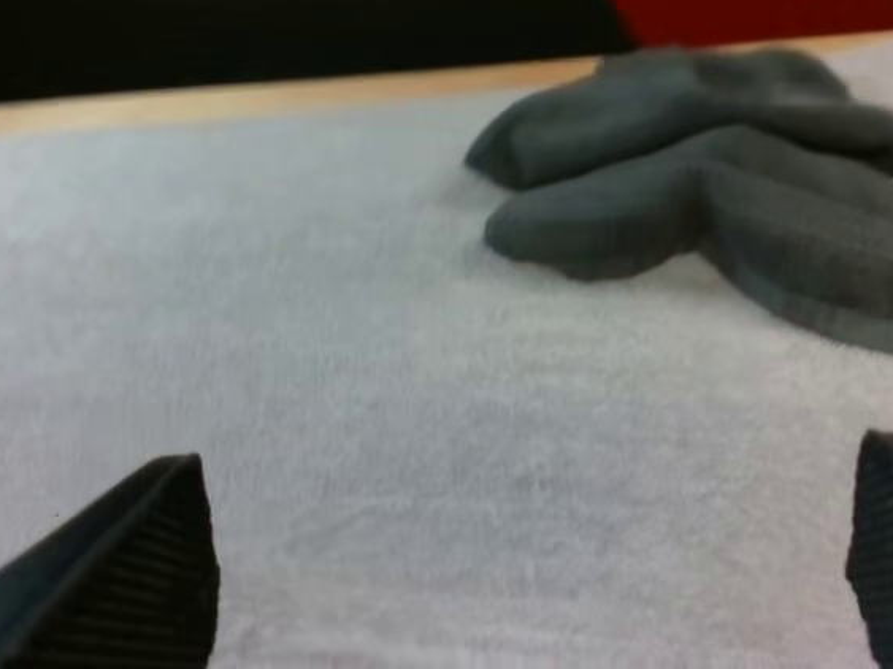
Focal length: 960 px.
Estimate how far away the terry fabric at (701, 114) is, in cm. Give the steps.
True span ~ 24.0 cm
Endpoints: (494, 121), (885, 108)
Apparent span = sqrt((885 - 494)**2 + (121 - 108)**2) = 391 px
Distance = focal length * true span / apparent span = 960 * 24.0 / 391 = 58.9 cm
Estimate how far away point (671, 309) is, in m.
0.555
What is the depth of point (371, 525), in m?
0.505
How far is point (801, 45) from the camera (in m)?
0.698
